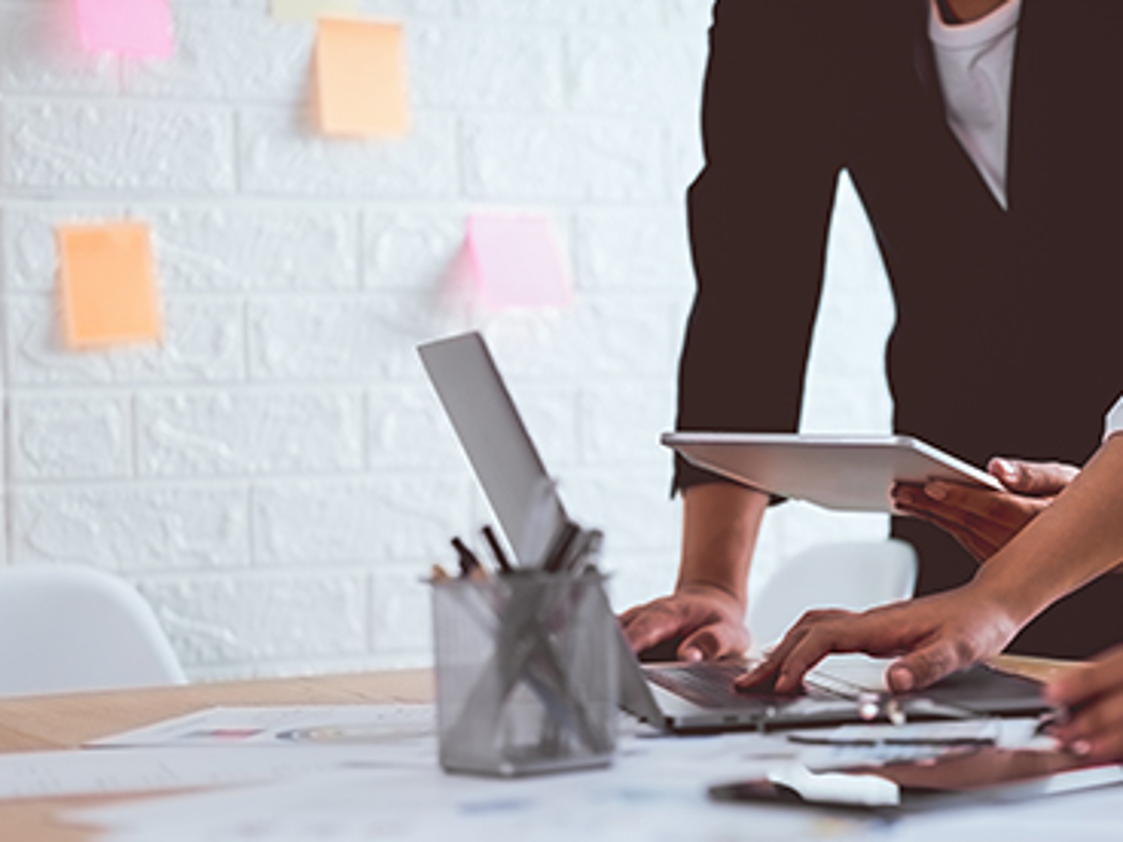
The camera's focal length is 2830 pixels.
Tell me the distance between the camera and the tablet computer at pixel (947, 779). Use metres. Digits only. 1.40
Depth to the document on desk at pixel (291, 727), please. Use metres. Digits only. 1.68
